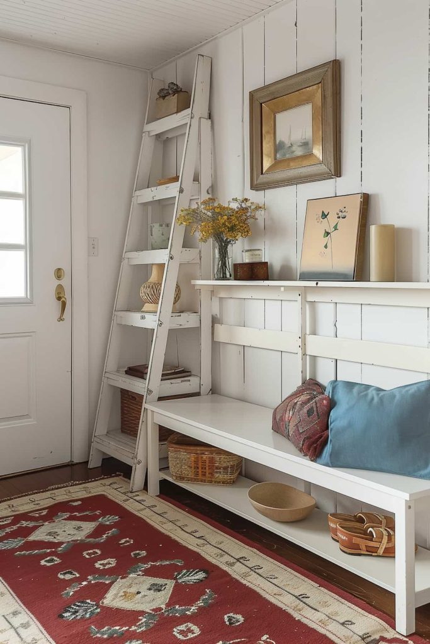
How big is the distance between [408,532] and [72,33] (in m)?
2.78

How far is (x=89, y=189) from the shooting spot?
3.54 meters

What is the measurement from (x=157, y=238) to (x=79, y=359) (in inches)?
32.5

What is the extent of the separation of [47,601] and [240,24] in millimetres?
2649

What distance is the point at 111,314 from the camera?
367 centimetres

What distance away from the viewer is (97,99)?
3.54 meters

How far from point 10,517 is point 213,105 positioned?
2.24m

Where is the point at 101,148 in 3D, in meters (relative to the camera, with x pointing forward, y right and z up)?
(3.57, -0.65, 1.00)

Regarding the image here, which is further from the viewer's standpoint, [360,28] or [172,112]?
[172,112]

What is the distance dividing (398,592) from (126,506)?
1385mm

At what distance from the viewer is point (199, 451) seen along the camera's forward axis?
284cm

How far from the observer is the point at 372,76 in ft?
7.76

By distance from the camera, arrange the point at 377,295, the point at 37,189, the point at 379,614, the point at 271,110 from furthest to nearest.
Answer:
the point at 37,189
the point at 271,110
the point at 377,295
the point at 379,614

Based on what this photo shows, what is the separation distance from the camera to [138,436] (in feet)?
10.0

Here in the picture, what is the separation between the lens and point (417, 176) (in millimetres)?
2211

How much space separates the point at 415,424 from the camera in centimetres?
197

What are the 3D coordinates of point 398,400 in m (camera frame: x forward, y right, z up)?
(2.01, 0.59, -0.25)

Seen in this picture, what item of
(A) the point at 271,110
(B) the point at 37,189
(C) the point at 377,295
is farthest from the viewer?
(B) the point at 37,189

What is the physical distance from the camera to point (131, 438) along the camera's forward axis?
3.44 metres

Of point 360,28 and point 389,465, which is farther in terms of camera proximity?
point 360,28

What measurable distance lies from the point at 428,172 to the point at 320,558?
4.80 ft

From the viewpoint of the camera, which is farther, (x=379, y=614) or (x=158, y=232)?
(x=158, y=232)

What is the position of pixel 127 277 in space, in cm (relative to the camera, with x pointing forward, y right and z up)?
(359, -51, 26)
